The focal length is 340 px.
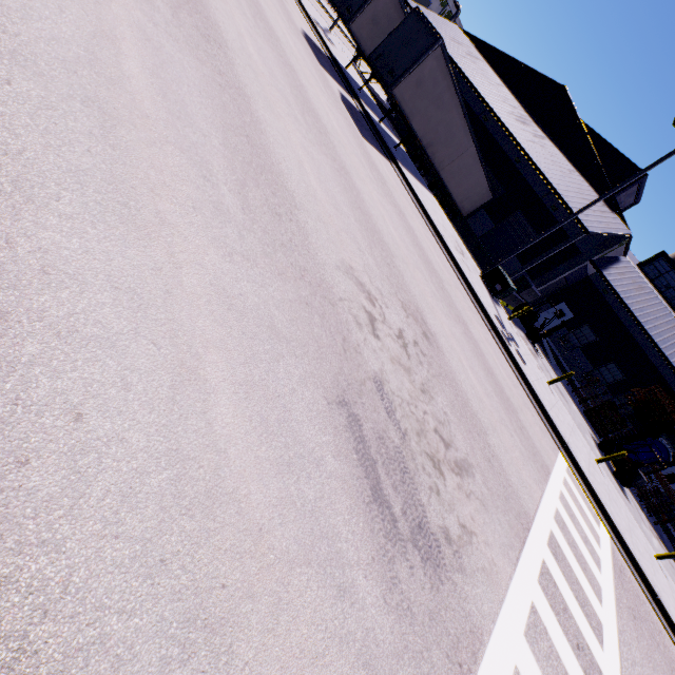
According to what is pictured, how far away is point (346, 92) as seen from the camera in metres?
18.4

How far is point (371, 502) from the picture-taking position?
12.4 feet

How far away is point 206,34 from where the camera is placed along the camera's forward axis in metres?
7.33

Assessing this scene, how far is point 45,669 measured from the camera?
1599 millimetres

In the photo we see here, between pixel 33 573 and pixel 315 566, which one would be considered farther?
pixel 315 566

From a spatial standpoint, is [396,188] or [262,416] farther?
[396,188]

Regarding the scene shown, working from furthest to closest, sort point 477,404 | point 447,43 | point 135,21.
point 447,43 > point 477,404 > point 135,21

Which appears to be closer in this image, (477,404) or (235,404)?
(235,404)

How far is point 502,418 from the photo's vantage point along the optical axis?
909 cm

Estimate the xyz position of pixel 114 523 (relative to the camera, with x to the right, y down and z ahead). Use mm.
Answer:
(-1357, 1132, 2053)

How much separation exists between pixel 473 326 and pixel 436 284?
7.47 ft

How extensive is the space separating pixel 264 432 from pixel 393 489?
197 cm

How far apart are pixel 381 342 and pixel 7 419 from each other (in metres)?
4.88

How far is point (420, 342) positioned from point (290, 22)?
1834cm

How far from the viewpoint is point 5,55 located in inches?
126

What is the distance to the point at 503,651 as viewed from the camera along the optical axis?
4160mm

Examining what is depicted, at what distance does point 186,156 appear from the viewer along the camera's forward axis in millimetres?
4508

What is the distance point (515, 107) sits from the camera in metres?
25.0

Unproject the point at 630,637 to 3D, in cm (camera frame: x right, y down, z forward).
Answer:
(673, 690, 776)

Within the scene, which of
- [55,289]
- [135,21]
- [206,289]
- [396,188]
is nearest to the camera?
[55,289]

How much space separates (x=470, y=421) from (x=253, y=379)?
18.1 ft

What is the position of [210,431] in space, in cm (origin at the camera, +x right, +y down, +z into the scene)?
(-105, 78, 280)

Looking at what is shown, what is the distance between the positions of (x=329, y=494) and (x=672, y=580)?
21.5m
